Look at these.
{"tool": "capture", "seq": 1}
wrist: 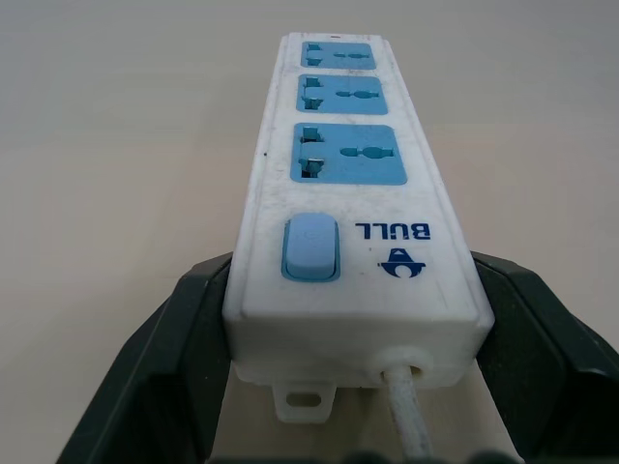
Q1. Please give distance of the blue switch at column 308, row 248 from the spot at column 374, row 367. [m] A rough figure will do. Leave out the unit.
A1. 0.03

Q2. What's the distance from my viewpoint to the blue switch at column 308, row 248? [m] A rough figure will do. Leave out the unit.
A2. 0.08

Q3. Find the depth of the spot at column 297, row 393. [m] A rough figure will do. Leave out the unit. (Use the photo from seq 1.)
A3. 0.09

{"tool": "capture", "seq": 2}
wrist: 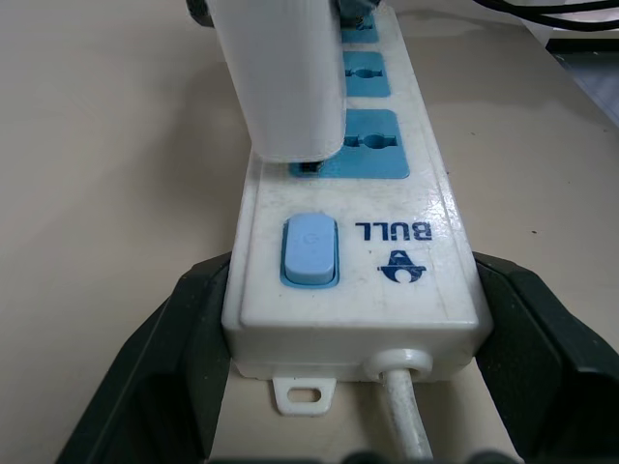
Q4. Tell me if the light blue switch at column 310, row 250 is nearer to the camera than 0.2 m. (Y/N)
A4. Y.

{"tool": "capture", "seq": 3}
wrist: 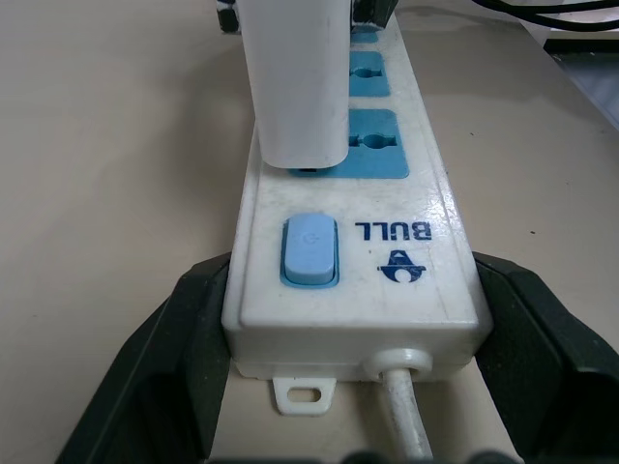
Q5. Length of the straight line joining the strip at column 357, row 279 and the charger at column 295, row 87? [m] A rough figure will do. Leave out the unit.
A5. 0.04

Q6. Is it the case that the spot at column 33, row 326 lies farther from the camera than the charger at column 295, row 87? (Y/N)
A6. Y.

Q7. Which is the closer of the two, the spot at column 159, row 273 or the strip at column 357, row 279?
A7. strip at column 357, row 279

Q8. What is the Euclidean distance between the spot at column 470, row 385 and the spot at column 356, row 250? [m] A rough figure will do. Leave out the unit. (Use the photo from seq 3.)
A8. 0.05

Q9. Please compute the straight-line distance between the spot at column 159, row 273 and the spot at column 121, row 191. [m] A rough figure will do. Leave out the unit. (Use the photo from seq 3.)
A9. 0.04

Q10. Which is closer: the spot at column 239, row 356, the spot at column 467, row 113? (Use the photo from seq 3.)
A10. spot at column 239, row 356

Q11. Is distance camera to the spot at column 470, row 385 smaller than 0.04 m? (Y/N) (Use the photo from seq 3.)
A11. N.

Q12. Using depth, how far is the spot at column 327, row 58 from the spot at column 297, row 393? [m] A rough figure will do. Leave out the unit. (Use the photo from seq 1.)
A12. 0.13

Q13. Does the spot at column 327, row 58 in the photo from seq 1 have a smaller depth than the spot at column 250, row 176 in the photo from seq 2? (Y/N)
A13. N.

